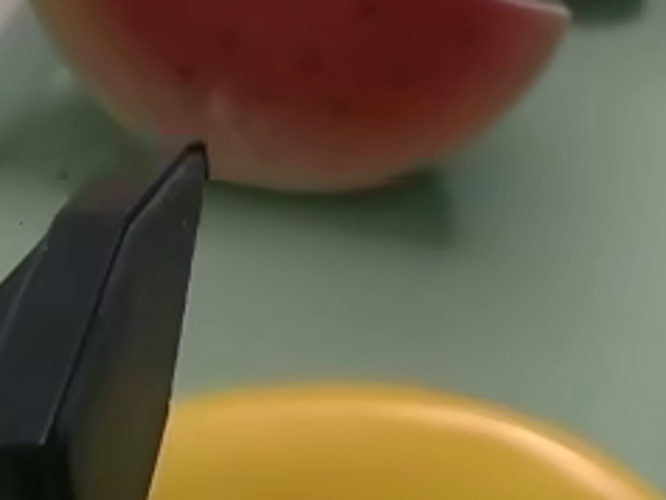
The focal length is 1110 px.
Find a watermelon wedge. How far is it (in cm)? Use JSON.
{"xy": [324, 71], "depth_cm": 25.5}
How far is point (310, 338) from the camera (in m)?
0.25
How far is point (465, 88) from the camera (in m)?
0.26
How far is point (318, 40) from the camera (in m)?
0.25
